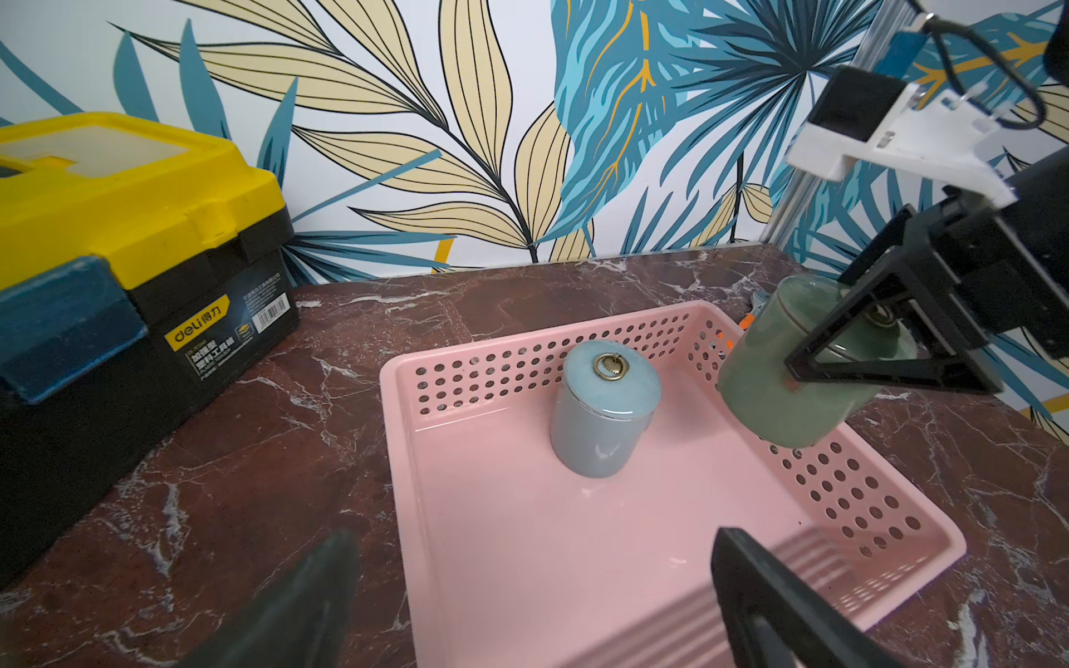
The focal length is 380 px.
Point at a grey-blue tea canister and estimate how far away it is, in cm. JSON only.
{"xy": [610, 393], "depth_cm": 28.0}
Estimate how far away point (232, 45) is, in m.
0.349
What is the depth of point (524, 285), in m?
0.535
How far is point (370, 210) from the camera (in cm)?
47.7
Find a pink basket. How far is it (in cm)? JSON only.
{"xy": [558, 566], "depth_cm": 27.5}
